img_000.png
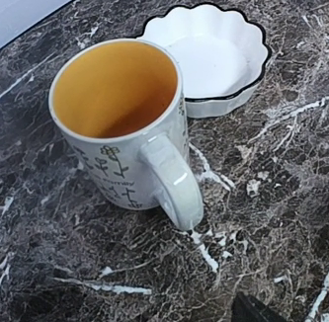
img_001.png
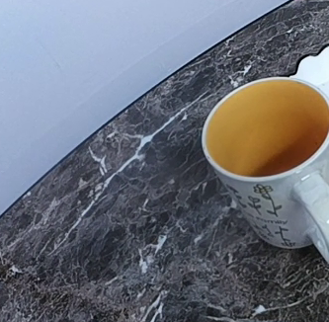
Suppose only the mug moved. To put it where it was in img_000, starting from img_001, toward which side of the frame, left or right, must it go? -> Left
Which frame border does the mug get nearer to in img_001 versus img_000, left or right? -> Right
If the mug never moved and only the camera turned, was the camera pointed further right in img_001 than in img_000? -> No
